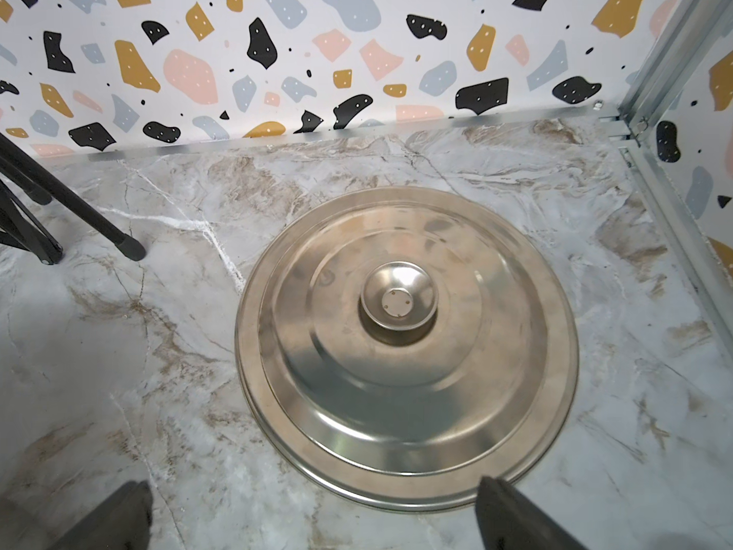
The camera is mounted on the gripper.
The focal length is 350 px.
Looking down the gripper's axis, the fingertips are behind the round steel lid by 15.1 centimetres.
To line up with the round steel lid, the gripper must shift right.
